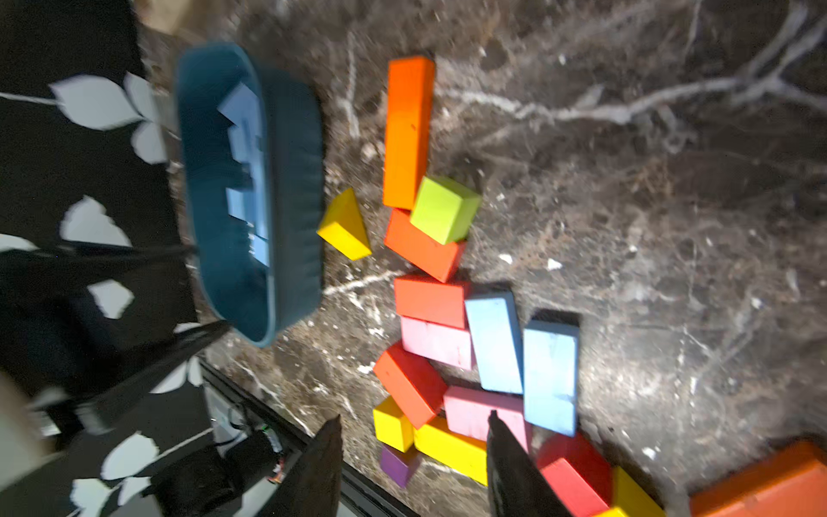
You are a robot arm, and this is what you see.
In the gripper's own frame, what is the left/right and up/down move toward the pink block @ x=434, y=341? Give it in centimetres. Move 2 centimetres to the right and 6 centimetres down.
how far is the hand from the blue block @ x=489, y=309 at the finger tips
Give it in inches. 4 inches.
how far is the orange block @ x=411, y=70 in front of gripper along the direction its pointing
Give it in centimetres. Close to 16 centimetres.
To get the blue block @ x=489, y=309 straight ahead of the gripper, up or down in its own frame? Move the gripper down.
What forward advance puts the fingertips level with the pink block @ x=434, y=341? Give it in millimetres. 110 millimetres more.
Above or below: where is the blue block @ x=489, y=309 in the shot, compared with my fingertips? In the shot, the blue block @ x=489, y=309 is above the fingertips.
